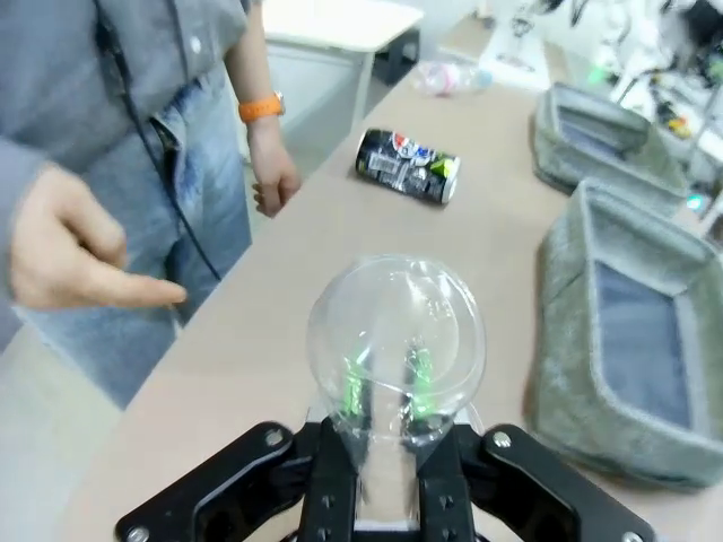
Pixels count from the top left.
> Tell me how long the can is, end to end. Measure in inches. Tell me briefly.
About 4 inches.
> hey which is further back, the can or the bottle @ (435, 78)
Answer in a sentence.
The bottle is more distant.
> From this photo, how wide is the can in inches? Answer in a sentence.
I'd put it at 2 inches.
